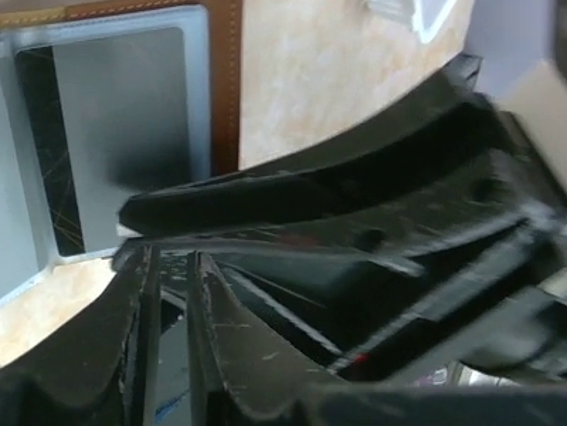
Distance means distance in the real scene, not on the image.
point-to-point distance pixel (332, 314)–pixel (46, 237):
10.5 centimeters.
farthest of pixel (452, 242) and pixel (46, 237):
Pixel (46, 237).
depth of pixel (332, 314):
21.0 centimeters.
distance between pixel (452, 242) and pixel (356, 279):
3.9 centimeters.
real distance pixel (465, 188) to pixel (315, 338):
6.8 centimeters.
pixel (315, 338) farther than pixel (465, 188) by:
2.8 centimeters.
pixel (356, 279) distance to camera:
20.3 centimeters.
